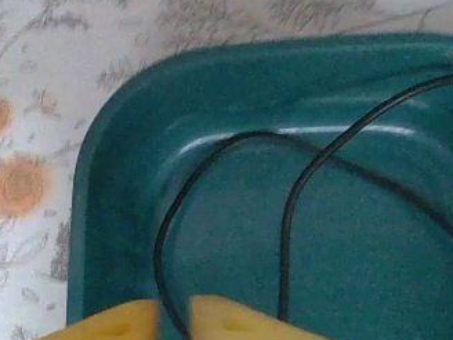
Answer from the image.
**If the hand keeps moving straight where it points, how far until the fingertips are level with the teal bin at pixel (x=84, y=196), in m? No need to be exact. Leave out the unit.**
0.08

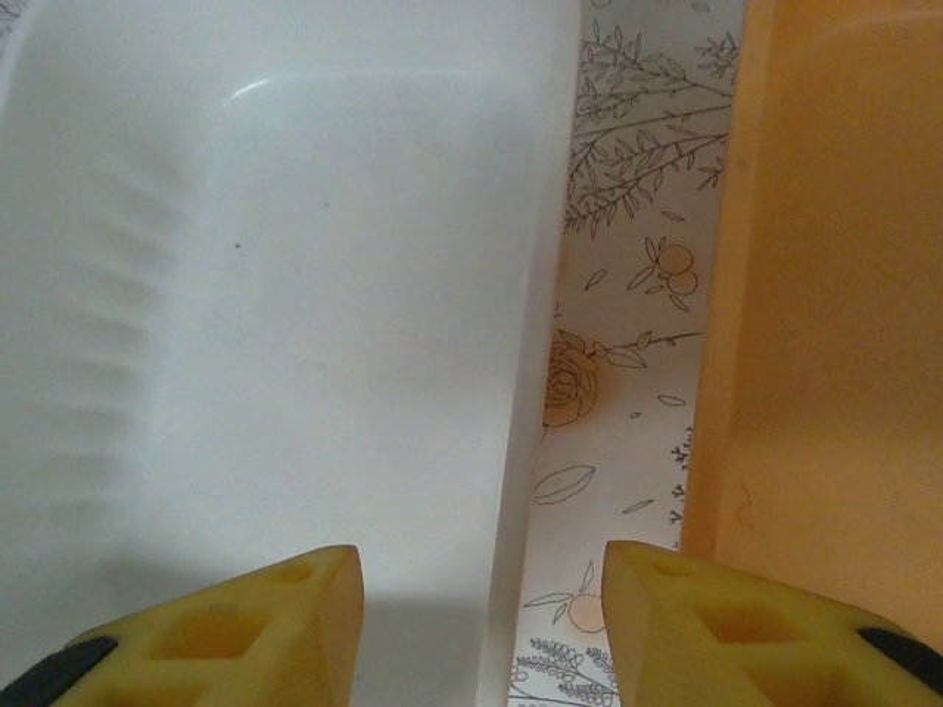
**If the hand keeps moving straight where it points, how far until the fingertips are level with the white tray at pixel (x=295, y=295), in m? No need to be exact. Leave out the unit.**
0.12

